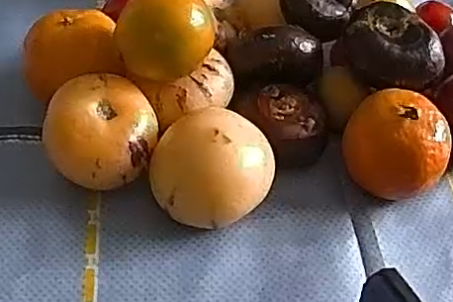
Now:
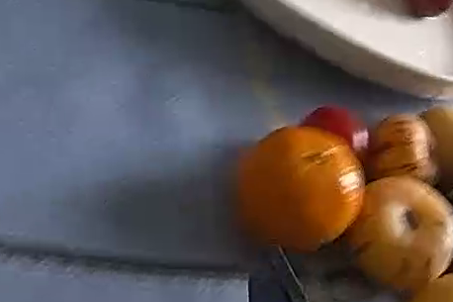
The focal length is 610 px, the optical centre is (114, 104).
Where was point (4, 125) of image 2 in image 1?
out of view
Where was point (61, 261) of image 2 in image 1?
out of view
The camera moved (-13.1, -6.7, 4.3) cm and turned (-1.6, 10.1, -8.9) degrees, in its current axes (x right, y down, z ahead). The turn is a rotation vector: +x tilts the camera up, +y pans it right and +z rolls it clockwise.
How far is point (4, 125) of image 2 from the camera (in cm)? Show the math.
In image 1: out of view, so can't triangulate
Depth by eye: about 24.0 cm
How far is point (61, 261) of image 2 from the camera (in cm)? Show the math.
In image 1: out of view, so can't triangulate
Depth by eye: about 20.2 cm
